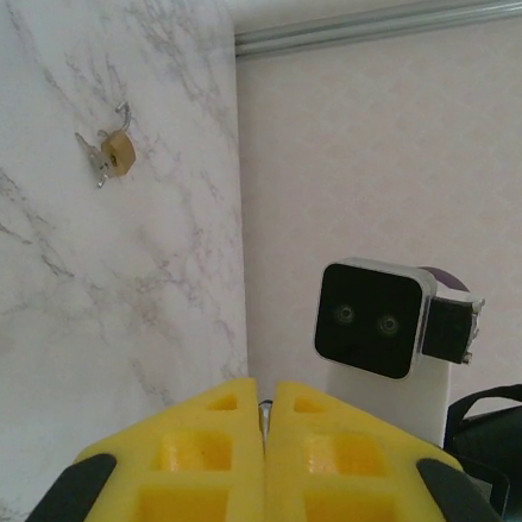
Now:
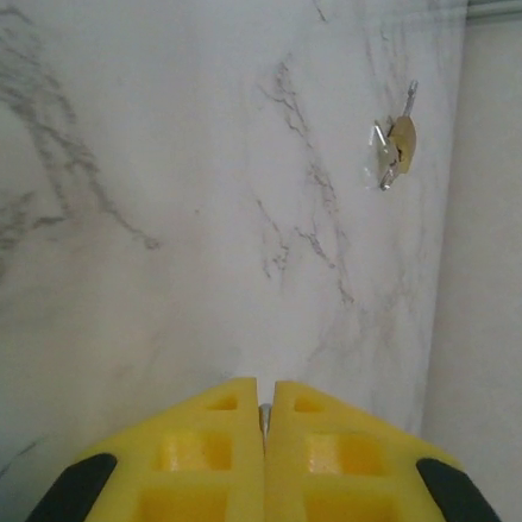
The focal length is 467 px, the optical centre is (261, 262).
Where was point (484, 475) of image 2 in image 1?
hidden
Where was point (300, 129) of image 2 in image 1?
out of view
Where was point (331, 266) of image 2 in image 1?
[25, 242]
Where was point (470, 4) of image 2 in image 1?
[239, 43]
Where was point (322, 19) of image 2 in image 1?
out of view
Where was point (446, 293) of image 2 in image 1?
[257, 289]
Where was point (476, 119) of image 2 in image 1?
[259, 138]
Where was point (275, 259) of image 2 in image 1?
out of view
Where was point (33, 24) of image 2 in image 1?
out of view
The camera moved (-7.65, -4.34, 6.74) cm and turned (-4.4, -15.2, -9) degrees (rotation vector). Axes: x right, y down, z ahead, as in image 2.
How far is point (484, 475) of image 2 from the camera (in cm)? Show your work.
Same point in image 1: hidden, so can't triangulate
Depth by eye ≈ 61.5 cm
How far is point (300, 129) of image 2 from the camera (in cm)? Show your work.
Same point in image 1: out of view, so can't triangulate
Depth by eye ≈ 14.2 cm
